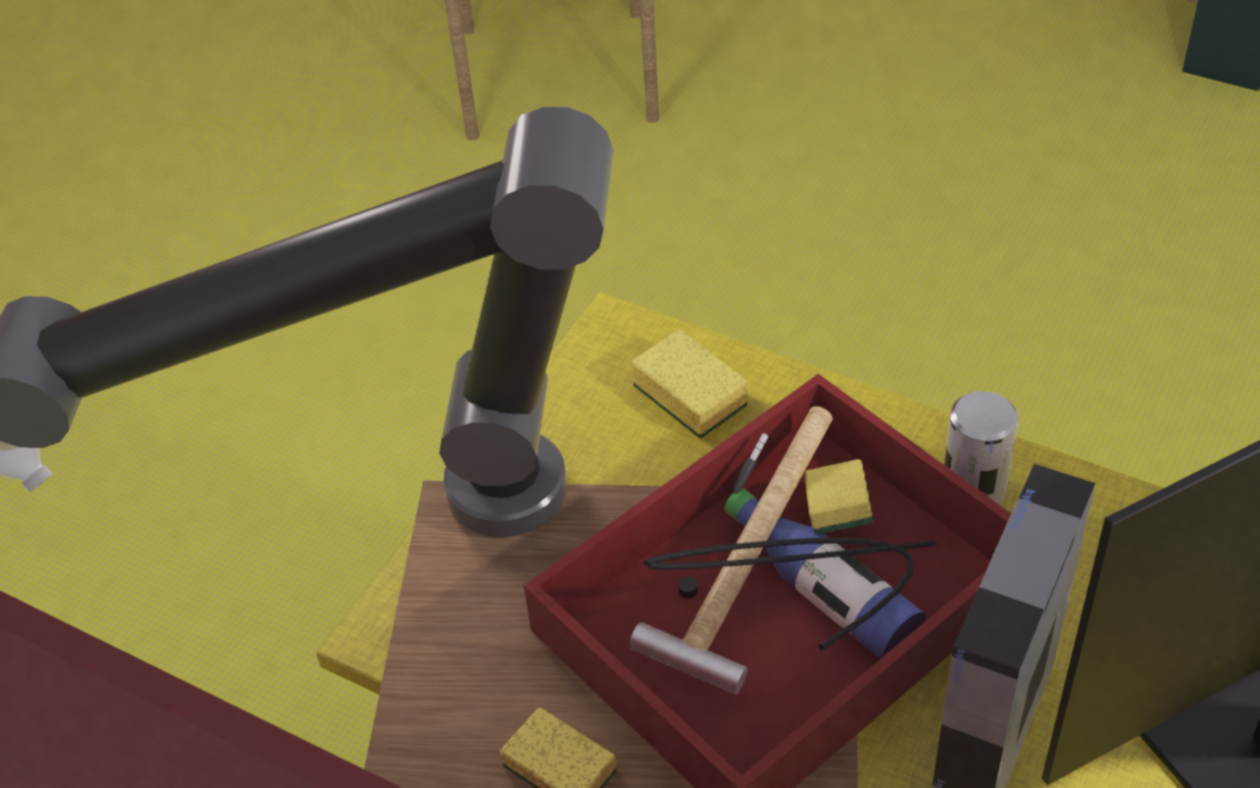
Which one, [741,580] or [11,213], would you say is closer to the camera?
[741,580]

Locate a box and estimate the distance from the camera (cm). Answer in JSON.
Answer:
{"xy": [1012, 633], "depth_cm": 132.4}

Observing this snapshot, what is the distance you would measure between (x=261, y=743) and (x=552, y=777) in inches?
25.19

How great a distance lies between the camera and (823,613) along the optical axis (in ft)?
5.479

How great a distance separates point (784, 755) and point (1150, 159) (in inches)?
89.07

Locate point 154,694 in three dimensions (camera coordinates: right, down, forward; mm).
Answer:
(-267, 169, 954)

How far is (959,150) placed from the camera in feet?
11.327

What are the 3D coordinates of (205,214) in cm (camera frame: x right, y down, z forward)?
(-86.0, -36.4, 344.3)

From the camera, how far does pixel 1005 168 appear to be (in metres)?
3.406

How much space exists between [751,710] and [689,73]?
7.544 feet

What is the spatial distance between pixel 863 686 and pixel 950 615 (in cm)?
11.5

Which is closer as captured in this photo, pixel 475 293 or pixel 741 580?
pixel 741 580

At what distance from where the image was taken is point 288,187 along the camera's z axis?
11.436 ft

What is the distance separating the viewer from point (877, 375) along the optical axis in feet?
9.980

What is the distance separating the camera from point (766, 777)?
1.485 m

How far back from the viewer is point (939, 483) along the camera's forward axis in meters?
1.701

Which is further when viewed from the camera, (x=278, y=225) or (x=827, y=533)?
(x=278, y=225)

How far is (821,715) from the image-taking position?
150.9cm
